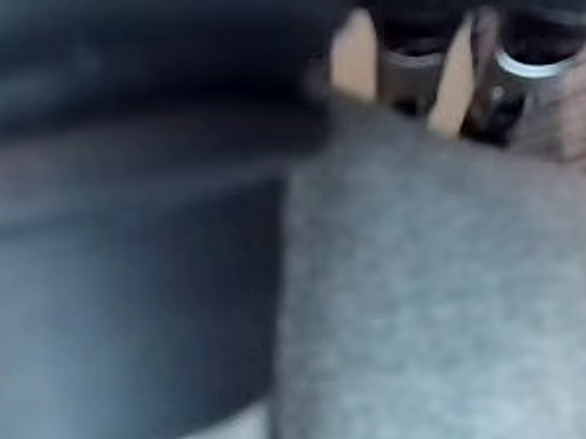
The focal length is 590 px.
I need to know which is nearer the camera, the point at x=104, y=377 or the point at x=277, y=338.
The point at x=104, y=377.
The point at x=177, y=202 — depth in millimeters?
63mm from the camera.
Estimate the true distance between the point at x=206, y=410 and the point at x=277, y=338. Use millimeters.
Close to 20mm.
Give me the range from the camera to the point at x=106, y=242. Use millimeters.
Depth: 62mm.
